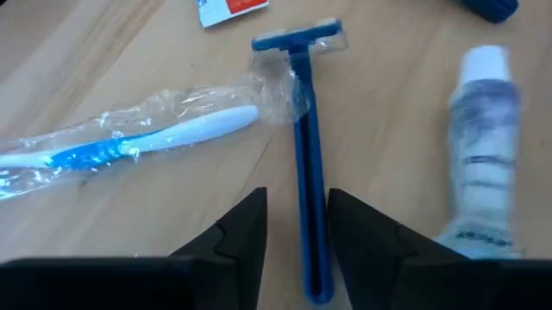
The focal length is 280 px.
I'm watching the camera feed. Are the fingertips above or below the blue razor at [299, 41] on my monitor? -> below
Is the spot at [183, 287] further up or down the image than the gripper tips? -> down
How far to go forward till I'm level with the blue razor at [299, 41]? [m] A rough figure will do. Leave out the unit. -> 0.04
